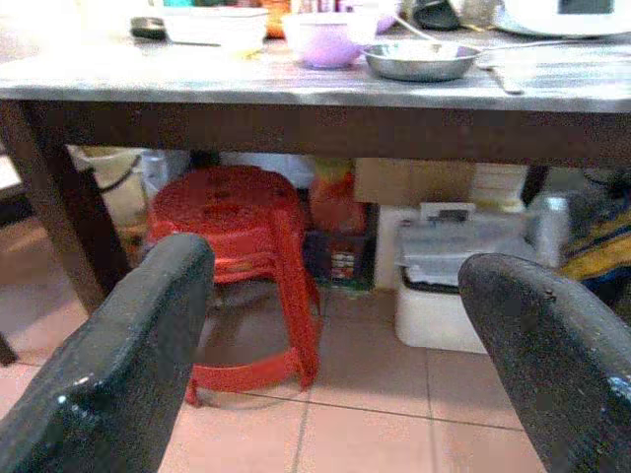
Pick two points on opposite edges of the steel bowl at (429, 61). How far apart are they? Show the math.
Actual size ≈ 12.7 cm
Opposite edges: (365, 57), (472, 64)
Apparent size = √((472 − 365)² + (64 − 57)²) = 107 px
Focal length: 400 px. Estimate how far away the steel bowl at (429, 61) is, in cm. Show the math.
Depth = focal length × actual size ÷ apparent size = 400 × 12.7 ÷ 107 = 47.5 cm
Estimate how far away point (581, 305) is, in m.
0.07
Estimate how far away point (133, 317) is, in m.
0.06
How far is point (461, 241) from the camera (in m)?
0.96
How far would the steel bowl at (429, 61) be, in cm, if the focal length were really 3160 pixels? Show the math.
Depth = focal length × actual size ÷ apparent size = 3160 × 12.7 ÷ 107 = 375.1 cm
